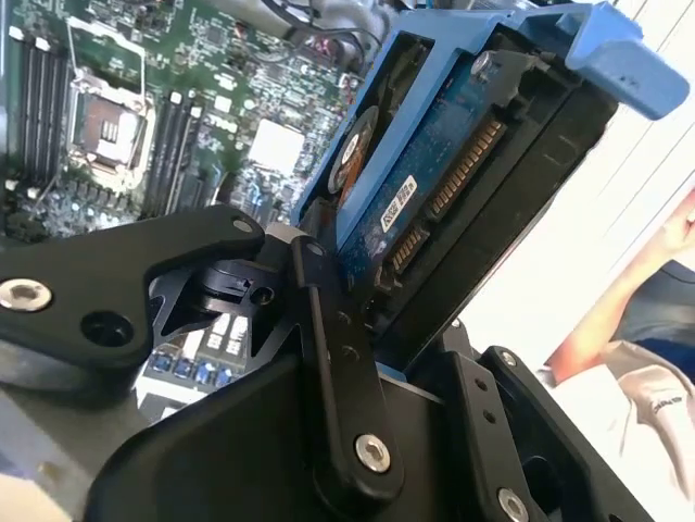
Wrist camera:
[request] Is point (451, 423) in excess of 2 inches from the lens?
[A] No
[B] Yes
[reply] B
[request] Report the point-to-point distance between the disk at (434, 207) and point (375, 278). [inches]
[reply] 1 inch
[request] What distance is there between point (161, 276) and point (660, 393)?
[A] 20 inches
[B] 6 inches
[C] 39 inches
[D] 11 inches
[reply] C
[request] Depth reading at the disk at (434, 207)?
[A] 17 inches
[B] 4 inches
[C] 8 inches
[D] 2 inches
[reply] B
